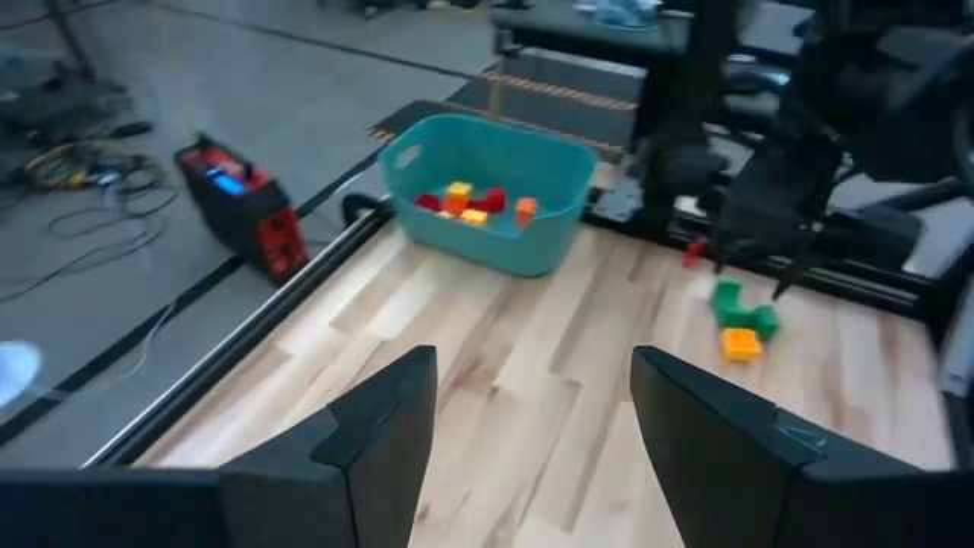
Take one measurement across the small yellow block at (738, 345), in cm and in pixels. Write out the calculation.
Real size: about 4.3 cm
Edges: (722, 345), (760, 345)
Size in pixels = 760 - 722 = 38 px
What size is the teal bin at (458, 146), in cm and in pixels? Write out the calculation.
Real size: about 28.4 cm
Edges: (380, 153), (578, 219)
Size in pixels = sqrt((578 - 380)^2 + (219 - 153)^2) = 209 px
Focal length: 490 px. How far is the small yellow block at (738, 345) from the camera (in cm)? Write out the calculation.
Depth = focal length * real size / size in pixels = 490 * 4.3 / 38 = 55.4 cm
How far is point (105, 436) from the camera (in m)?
1.401
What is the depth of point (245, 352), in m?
0.570
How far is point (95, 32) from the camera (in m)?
3.742
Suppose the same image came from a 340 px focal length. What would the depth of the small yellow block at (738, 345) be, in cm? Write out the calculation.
Depth = focal length * real size / size in pixels = 340 * 4.3 / 38 = 38.5 cm
